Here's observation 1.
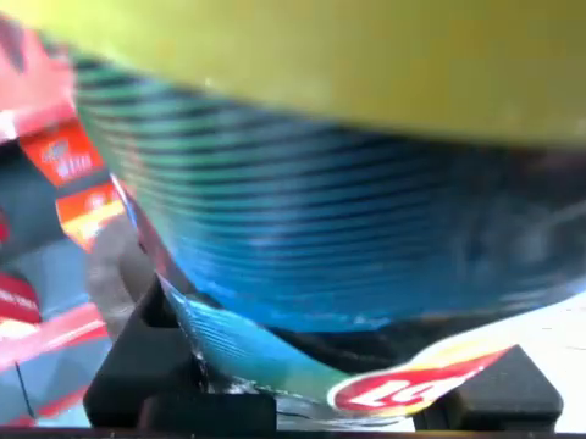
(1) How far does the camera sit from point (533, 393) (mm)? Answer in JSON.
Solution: {"estimate_mm": 78}
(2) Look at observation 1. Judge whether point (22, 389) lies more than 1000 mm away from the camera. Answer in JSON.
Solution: {"estimate": false}
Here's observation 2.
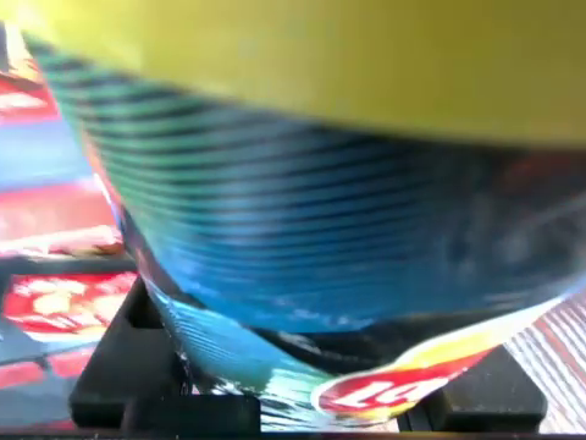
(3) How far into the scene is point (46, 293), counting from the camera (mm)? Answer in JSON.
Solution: {"estimate_mm": 501}
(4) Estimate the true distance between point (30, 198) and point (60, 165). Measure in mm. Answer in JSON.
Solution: {"estimate_mm": 29}
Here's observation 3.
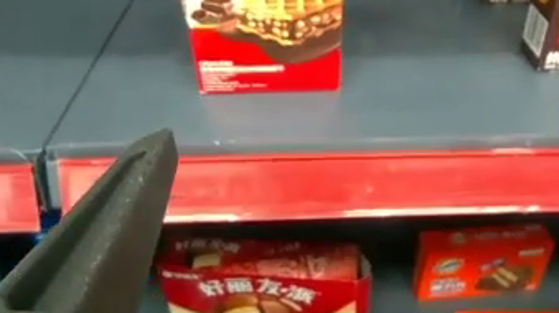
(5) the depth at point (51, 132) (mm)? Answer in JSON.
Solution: {"estimate_mm": 356}
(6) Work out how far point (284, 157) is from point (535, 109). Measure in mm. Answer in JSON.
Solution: {"estimate_mm": 173}
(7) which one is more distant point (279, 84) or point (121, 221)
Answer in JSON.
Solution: {"estimate": "point (279, 84)"}
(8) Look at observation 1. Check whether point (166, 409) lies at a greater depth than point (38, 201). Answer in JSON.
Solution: {"estimate": false}
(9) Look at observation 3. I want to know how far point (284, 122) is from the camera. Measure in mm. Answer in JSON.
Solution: {"estimate_mm": 344}
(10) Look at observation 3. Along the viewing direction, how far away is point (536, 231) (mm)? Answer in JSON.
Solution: {"estimate_mm": 662}
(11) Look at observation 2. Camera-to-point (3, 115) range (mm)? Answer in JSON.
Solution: {"estimate_mm": 269}
